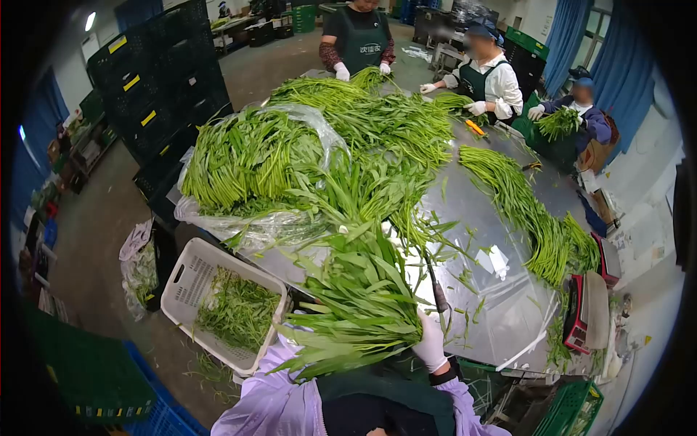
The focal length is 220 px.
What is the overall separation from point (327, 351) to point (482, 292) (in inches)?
21.71

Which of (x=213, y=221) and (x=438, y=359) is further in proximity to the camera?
(x=213, y=221)

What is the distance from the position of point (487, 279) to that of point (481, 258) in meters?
0.080

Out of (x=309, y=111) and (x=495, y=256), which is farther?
(x=309, y=111)

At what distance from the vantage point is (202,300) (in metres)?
1.001

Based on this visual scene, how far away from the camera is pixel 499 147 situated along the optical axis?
3.403 feet

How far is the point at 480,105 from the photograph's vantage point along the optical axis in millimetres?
1017

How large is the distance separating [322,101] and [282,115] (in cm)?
25.9

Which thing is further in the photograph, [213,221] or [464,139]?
[464,139]

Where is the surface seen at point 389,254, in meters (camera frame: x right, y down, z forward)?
(0.062, 0.063, 0.351)

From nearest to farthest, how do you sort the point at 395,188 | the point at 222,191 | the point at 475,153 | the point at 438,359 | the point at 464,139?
the point at 438,359
the point at 222,191
the point at 395,188
the point at 475,153
the point at 464,139

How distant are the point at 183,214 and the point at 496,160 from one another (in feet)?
4.439

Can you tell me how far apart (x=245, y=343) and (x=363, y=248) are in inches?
37.80

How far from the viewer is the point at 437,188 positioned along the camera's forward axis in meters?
0.819

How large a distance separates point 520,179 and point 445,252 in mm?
589

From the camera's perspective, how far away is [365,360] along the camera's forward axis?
0.318 m

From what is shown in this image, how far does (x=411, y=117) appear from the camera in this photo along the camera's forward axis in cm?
92.3

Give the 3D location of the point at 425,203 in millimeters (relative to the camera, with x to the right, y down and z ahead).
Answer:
(269, -42, 781)

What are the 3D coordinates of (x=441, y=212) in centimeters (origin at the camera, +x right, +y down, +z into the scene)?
(32.7, -0.8, 76.6)

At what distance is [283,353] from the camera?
1.038 feet

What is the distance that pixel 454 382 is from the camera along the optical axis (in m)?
0.329

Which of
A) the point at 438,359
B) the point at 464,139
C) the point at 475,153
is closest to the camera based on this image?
the point at 438,359

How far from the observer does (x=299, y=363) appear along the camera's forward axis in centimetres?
29.6
